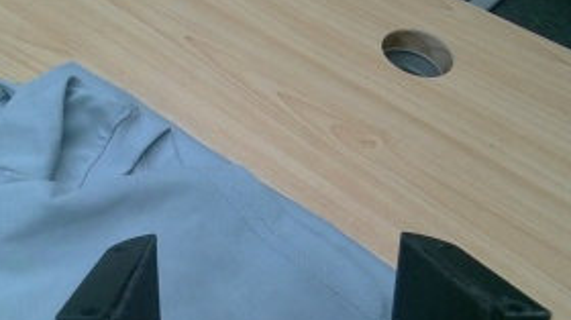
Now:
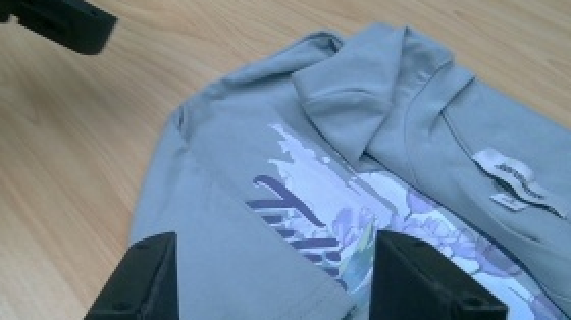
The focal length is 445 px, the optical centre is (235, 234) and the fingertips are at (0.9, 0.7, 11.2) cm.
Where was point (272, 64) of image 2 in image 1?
out of view
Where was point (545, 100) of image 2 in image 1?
[267, 143]
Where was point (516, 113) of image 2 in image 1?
[218, 169]
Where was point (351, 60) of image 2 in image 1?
out of view
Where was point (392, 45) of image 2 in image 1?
[50, 103]
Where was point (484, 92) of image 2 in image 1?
[181, 146]
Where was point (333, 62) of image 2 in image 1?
out of view
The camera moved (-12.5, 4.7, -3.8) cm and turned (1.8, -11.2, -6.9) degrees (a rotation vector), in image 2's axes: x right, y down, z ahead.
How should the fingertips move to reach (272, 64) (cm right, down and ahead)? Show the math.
Same point in image 1: out of view, so can't triangulate
Estimated depth ≈ 28.1 cm
Right of the camera = (x - centre x) * depth / focal length = (272 - 235) * 28.1 / 445 = 2.3 cm
Down from the camera = (y - centre y) * depth / focal length = (64 - 234) * 28.1 / 445 = -10.7 cm
From the fingertips = (right, down, depth) - fingertips = (2.3, -10.7, 28.1) - (0.9, 0.7, 11.2) = (1.4, -11.4, 16.9) cm
If I closed now, would that point be between the fingertips? no
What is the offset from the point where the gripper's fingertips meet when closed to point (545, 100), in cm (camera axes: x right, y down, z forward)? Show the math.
Same point in image 1: (267, 143)
Lens distortion: small
With the camera's turn undone = (267, 143) rotated by (-1.8, 11.2, 6.9) degrees = (367, 164)
Shift in x = 367 - 545 = -178 px
Pixels from centre = 367 - 235 = 132 px
Depth = (focal length * move right - pixels from centre * move ahead) / shift = (445 * (-12.5) - 132 * (-3.8)) / (-178) = (-5562.5 - (-501.6)) / (-178) = -5060.9 / (-178) = 28.4 cm
Right of the camera ≈ 20.0 cm
Down from the camera ≈ -8.6 cm
From the fingertips = (right, down, depth) - fingertips = (20.0, -8.6, 28.4) - (0.9, 0.7, 11.2) = (19.1, -9.3, 17.2) cm
If I closed now, would that point be between the fingertips? no
